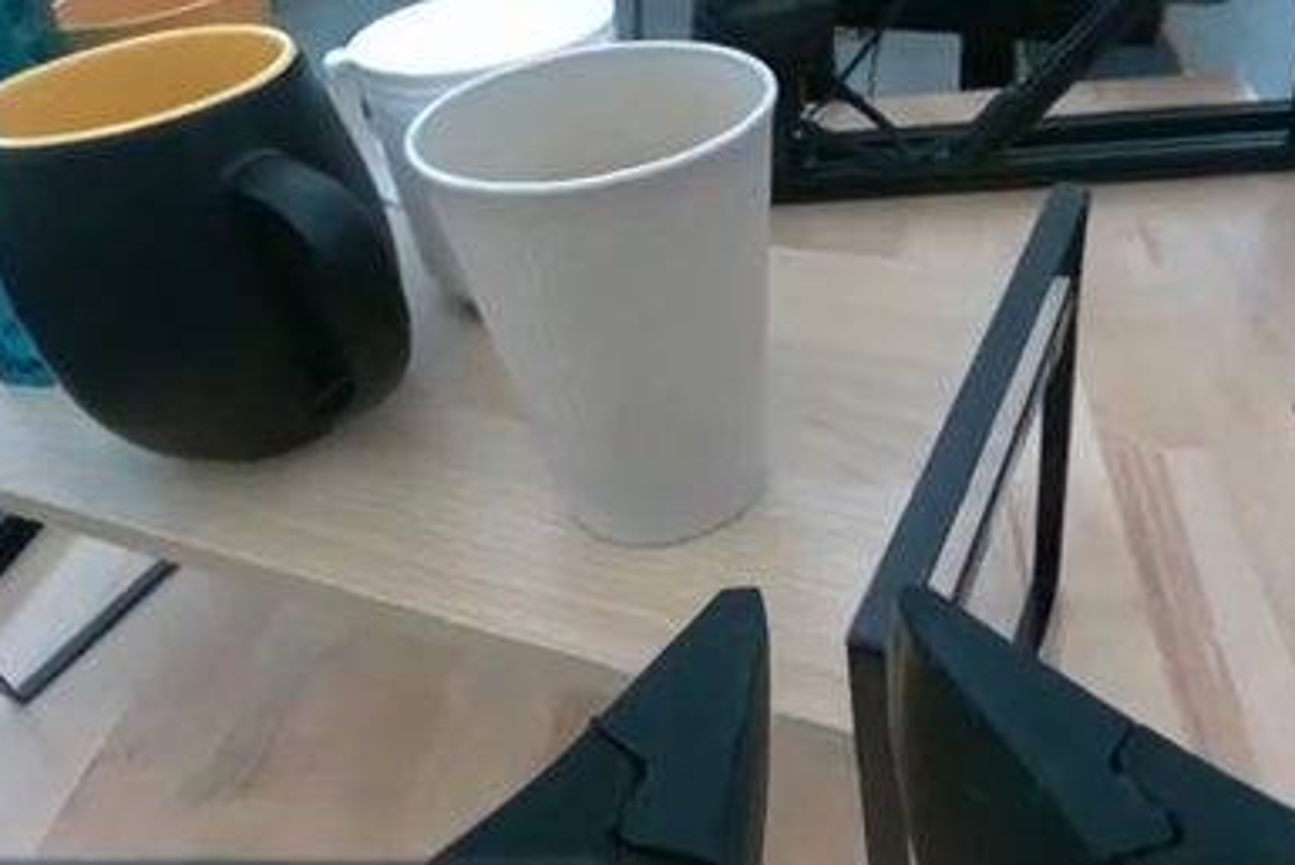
**The handle @ (327, 247) length? I need it in centimeters. Answer in a sentence.**
My estimate is 6.3cm.

**What's the depth of the handle @ (327, 247) in this frame? I need it in centimeters. Answer in a sentence.**
That's 26.3cm.

